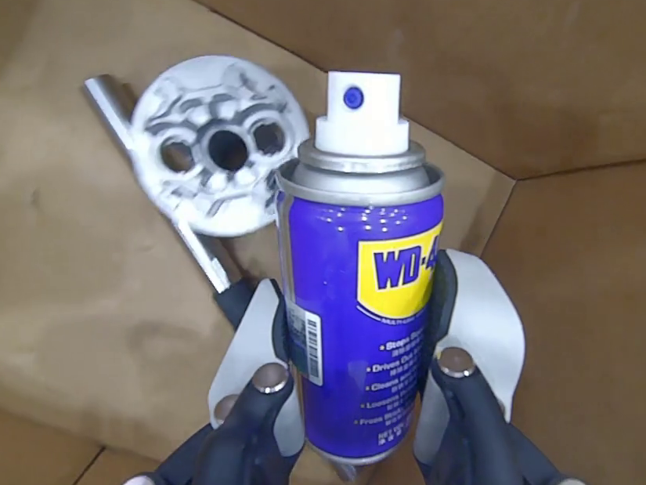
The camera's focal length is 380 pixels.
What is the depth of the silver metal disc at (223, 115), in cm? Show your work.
True size ~ 6.2 cm
Edges: (181, 219), (246, 60)
Apparent size = sqrt((246 - 181)**2 + (219 - 60)**2) = 172 px
Depth = focal length * true size / apparent size = 380 * 6.2 / 172 = 13.7 cm
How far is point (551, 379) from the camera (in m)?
0.129
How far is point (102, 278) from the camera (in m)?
0.177
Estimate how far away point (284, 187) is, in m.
0.089
